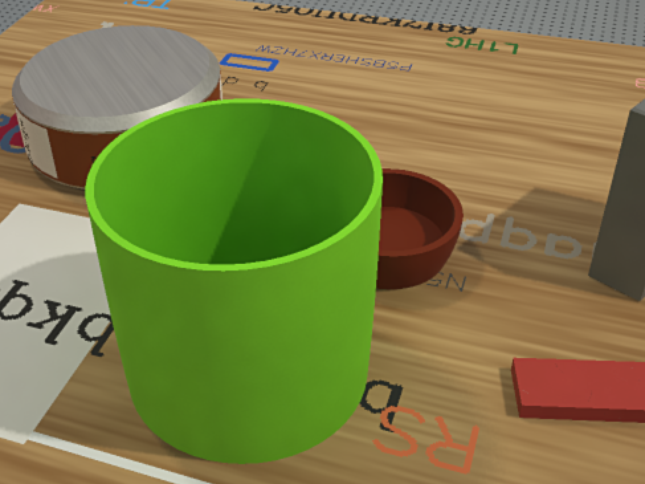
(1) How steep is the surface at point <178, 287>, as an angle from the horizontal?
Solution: About 90°.
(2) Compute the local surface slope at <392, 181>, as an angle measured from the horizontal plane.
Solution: About 84°.
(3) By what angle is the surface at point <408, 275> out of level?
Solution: About 76°.
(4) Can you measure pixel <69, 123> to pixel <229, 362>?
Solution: About 6 inches.
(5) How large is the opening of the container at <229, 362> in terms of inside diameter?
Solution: About 3 inches.
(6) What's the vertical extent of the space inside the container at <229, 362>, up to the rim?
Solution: About 3 inches.
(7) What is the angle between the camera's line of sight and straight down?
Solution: About 51°.
